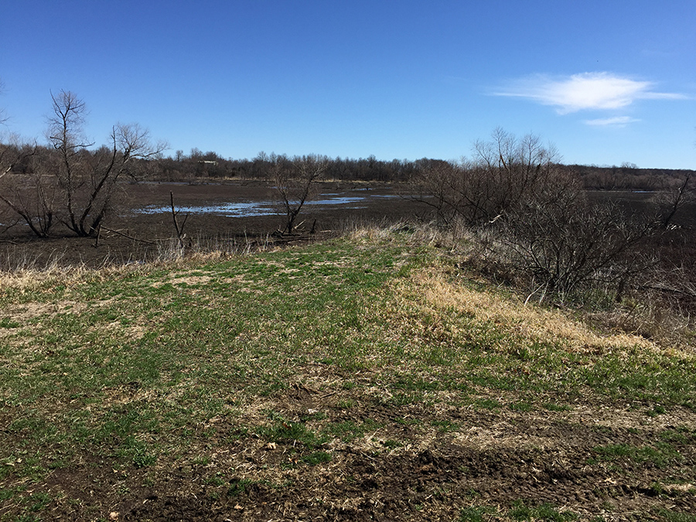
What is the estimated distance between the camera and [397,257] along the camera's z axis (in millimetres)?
15234

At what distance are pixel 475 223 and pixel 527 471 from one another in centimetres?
2305

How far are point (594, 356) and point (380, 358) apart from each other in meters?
3.66

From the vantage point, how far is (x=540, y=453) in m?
4.46

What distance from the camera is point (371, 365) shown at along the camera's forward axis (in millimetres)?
6715

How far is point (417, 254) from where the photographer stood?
1575cm

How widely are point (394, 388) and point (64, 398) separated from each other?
4.32 meters

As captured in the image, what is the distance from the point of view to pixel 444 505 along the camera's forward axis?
371 cm

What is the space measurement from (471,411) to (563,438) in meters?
1.07

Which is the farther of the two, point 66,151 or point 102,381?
point 66,151

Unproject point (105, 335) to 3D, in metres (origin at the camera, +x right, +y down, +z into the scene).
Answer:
(-4.34, 1.33, 7.61)

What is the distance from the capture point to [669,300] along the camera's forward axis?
1467 cm

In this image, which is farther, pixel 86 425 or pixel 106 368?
pixel 106 368

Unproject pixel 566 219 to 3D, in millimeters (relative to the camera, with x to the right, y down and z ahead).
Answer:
(6831, -1306, 13297)

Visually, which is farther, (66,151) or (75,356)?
(66,151)

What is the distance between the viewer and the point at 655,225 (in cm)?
1205

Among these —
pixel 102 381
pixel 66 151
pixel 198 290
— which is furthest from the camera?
pixel 66 151

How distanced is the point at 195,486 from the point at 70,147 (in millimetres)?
26960

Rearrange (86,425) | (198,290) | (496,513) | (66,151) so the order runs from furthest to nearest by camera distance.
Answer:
(66,151) → (198,290) → (86,425) → (496,513)

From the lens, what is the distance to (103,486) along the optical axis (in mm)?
3922

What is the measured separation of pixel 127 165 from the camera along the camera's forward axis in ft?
86.6

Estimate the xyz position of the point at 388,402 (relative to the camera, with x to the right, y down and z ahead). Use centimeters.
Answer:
(53, 186, 560)

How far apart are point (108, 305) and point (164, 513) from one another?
679cm
